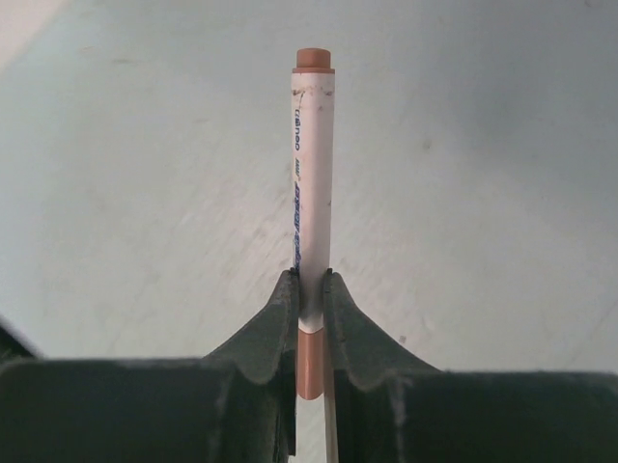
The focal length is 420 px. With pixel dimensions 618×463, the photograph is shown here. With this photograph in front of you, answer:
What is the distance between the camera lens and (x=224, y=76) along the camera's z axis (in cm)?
22.2

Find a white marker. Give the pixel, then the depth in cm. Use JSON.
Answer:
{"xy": [312, 193], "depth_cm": 13.1}

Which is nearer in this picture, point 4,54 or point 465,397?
point 465,397

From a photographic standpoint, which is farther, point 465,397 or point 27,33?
point 27,33

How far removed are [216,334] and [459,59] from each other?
0.700ft

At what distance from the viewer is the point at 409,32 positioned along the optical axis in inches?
7.27

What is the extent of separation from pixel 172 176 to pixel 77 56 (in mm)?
92

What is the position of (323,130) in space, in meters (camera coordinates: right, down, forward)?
(0.005, -0.031, 0.127)

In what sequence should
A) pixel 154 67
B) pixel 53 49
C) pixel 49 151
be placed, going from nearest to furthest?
pixel 154 67 → pixel 53 49 → pixel 49 151

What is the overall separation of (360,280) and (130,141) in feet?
0.530

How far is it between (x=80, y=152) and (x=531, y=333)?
0.939 ft

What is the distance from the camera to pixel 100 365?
0.110ft

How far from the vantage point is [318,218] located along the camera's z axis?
0.134 meters

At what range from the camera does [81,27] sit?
0.801ft

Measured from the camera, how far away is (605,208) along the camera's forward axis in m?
0.177

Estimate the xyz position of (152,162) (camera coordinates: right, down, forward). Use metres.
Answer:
(-0.095, -0.042, 0.254)

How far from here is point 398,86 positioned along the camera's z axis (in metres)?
0.193

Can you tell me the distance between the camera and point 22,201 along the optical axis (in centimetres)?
30.4
